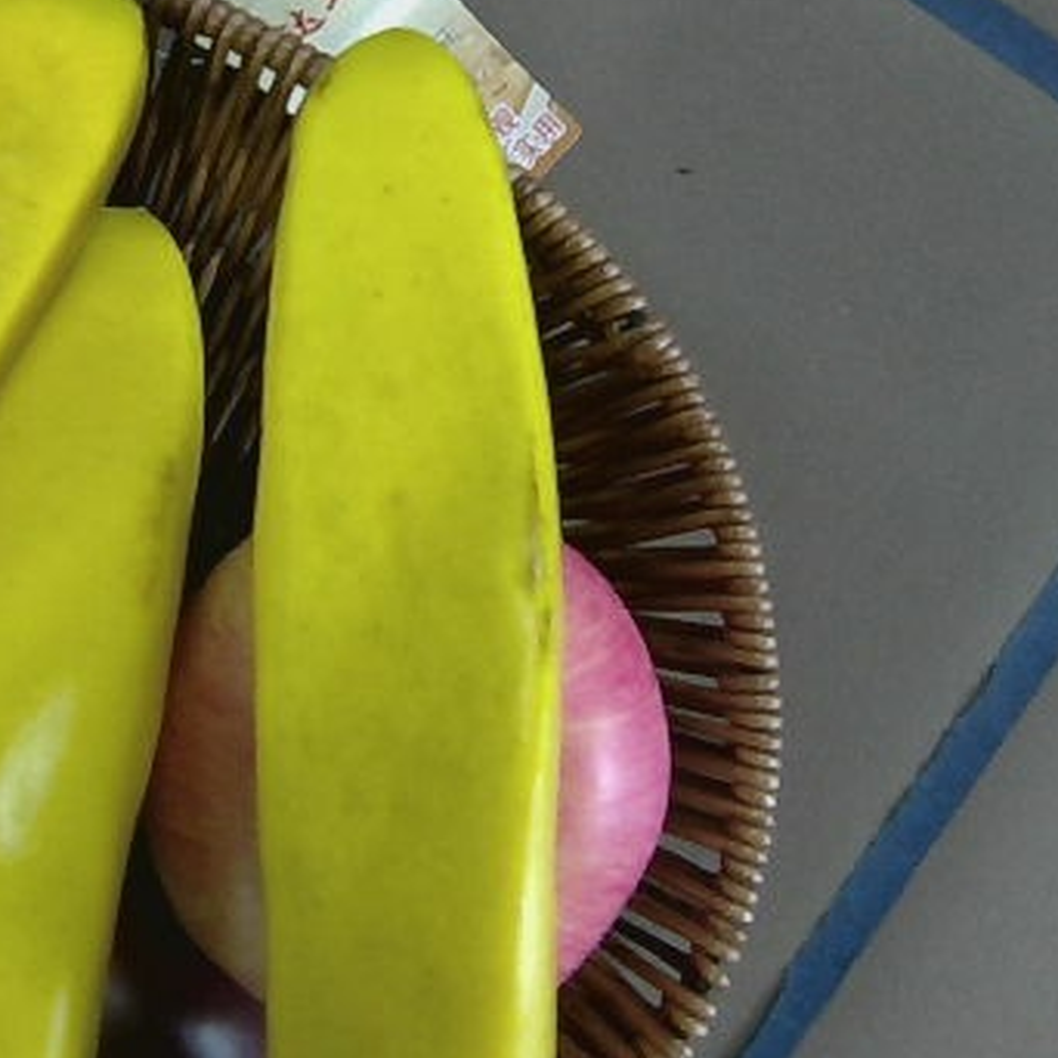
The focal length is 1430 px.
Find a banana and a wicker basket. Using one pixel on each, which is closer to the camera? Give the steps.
Banana: pixel (406, 527), depth ≈ 16.9 cm
Wicker basket: pixel (654, 505), depth ≈ 24.7 cm
Depths: 16.9 < 24.7
Answer: banana
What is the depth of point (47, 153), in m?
0.196
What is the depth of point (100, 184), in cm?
20.4
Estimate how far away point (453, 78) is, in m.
0.203
